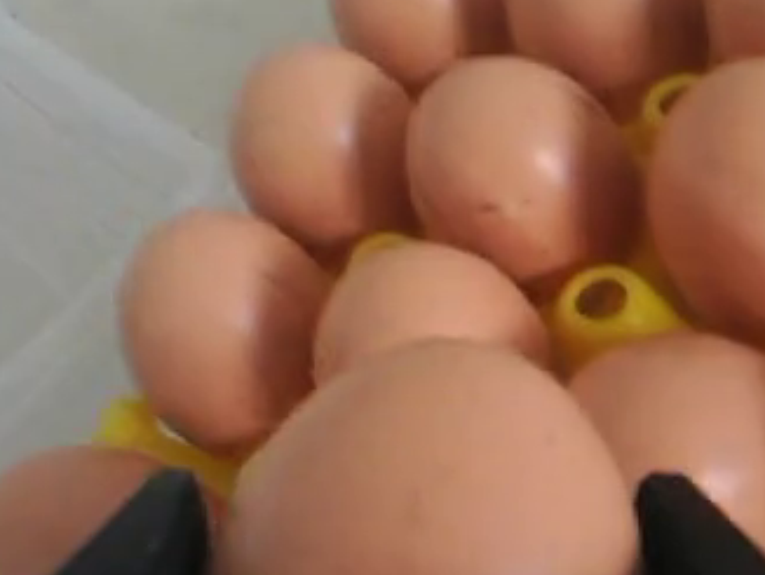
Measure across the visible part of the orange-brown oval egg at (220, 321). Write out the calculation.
True size ≈ 4.0 cm
Edges: (147, 396), (296, 246)
Size in the image = √((296 − 147)² + (396 − 246)²) = 211 px
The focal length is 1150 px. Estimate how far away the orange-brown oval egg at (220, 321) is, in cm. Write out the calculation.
Depth = focal length × true size ÷ size in the image = 1150 × 4.0 ÷ 211 = 21.8 cm
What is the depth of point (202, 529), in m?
0.113
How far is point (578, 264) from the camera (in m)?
0.216
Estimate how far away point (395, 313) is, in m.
0.189
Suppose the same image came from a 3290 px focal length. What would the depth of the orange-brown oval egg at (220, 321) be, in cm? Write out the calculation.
Depth = focal length × true size ÷ size in the image = 3290 × 4.0 ÷ 211 = 62.4 cm
